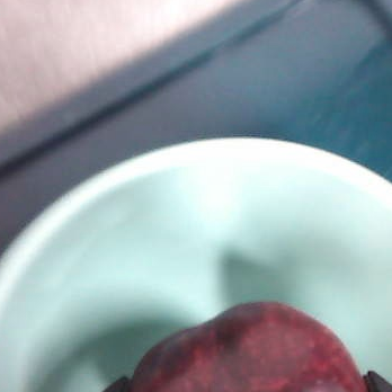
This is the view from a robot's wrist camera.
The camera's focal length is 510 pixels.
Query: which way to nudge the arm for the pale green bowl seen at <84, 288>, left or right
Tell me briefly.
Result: The answer is left.
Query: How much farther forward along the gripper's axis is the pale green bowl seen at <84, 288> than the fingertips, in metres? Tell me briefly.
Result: Close to 0.022 m.
